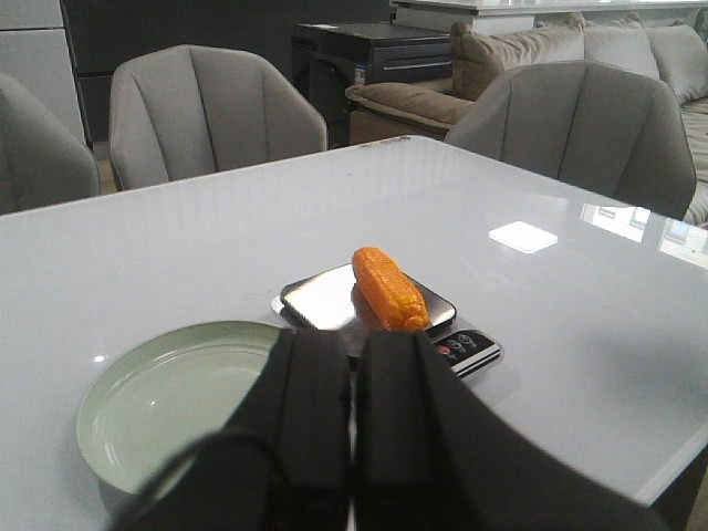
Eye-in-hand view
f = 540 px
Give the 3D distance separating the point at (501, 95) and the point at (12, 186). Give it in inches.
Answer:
Approx. 39.3 inches
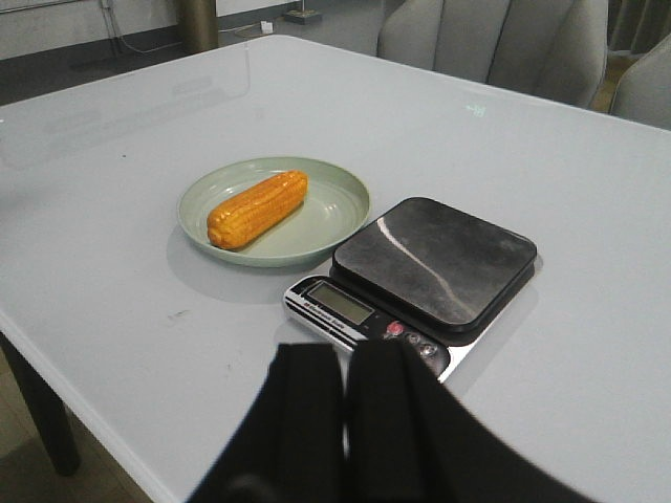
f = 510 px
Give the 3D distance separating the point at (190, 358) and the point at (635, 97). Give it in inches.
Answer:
Approx. 37.2 inches
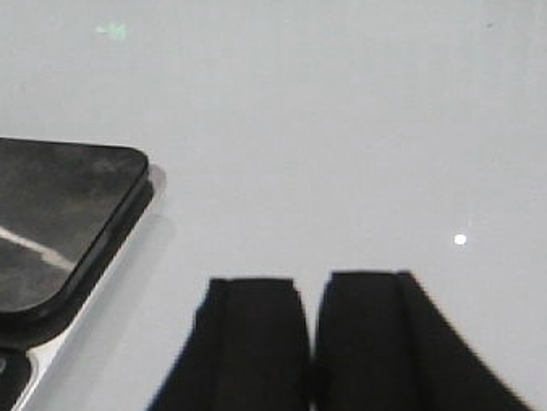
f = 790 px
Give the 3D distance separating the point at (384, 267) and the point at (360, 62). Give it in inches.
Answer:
Approx. 10.6 inches
